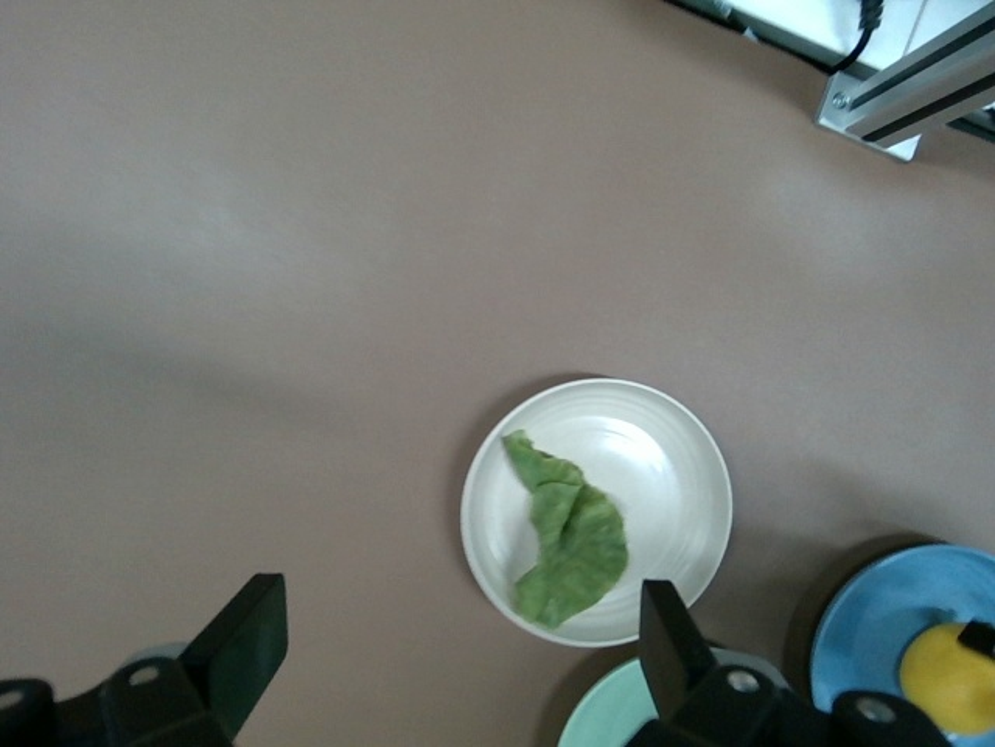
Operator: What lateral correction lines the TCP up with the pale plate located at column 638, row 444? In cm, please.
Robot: right 11.1
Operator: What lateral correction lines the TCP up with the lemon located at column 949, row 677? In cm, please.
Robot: right 32.4
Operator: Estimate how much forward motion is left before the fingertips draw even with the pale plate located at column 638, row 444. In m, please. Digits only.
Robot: 0.288
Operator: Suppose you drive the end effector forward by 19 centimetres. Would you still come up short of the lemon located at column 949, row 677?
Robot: Yes
